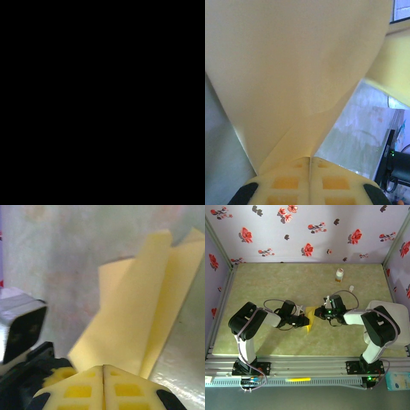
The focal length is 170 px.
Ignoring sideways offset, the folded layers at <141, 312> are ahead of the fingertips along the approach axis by 1.3 inches.
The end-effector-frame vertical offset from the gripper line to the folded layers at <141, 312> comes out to 0.9 inches up.
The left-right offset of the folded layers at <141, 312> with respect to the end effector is 1.0 inches to the right.
